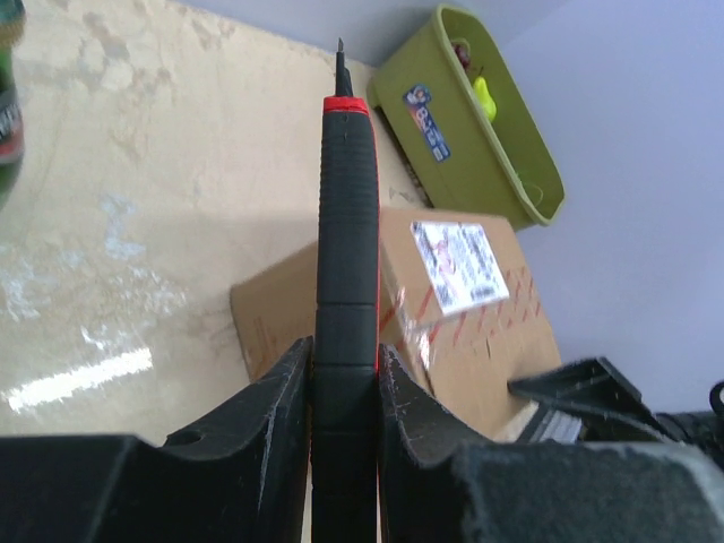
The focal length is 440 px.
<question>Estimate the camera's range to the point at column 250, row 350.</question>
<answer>40.1 centimeters.</answer>
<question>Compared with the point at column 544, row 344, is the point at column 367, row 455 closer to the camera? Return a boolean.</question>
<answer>True</answer>
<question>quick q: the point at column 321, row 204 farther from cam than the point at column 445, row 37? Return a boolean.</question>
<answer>False</answer>
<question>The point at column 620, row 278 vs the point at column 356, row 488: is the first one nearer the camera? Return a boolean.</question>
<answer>False</answer>
